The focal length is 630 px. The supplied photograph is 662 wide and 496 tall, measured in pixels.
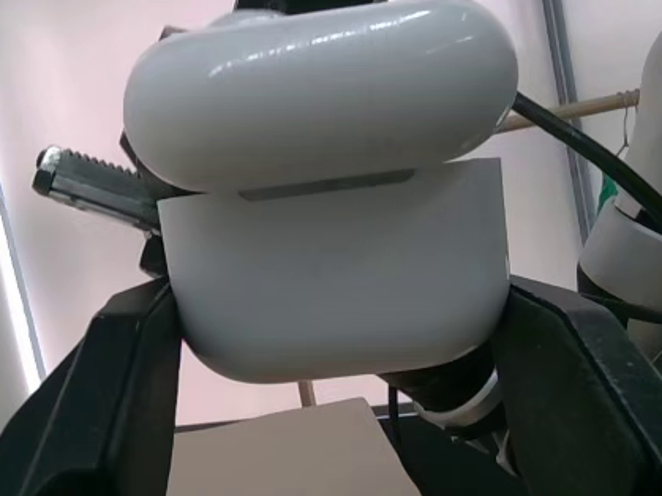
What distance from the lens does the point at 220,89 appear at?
0.232 feet

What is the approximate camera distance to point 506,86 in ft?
0.250

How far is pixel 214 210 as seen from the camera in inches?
3.47

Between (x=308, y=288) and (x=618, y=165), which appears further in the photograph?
(x=618, y=165)

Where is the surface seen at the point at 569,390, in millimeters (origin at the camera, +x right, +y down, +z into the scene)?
(28, 17, 75)

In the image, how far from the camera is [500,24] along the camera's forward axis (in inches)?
2.97

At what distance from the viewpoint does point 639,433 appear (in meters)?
0.063

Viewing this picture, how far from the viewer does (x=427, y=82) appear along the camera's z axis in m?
0.073

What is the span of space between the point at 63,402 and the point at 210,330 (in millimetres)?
28

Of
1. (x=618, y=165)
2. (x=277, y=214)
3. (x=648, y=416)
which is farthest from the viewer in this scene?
(x=618, y=165)

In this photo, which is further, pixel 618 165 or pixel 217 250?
pixel 618 165

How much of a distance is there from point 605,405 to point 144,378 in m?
0.051

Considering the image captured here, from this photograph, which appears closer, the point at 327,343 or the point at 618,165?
the point at 327,343

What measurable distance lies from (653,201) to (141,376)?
0.224 meters

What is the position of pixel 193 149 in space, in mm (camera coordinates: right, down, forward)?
(-16, -12, 73)

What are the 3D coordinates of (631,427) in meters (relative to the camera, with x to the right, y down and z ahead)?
(0.030, 0.018, 0.064)

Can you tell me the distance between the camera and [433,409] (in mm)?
304

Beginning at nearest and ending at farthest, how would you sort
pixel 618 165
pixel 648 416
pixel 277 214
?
pixel 648 416
pixel 277 214
pixel 618 165

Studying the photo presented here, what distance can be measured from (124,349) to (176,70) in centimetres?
3.3

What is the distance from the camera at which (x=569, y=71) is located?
44.04 inches

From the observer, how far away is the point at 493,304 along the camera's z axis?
3.54 inches
